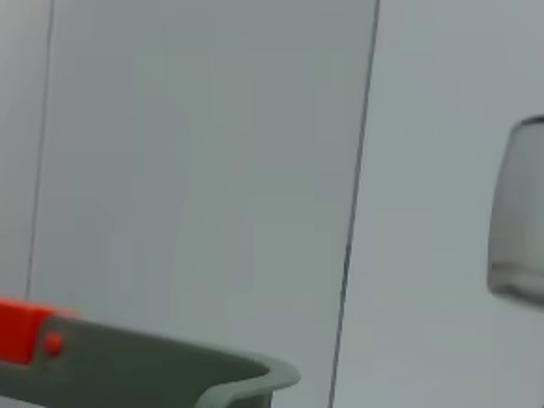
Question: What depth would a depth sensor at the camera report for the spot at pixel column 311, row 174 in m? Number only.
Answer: 0.883

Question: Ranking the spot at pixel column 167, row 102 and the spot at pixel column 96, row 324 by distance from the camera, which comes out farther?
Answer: spot at pixel column 167, row 102

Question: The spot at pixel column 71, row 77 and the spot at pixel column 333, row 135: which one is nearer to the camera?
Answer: spot at pixel column 71, row 77

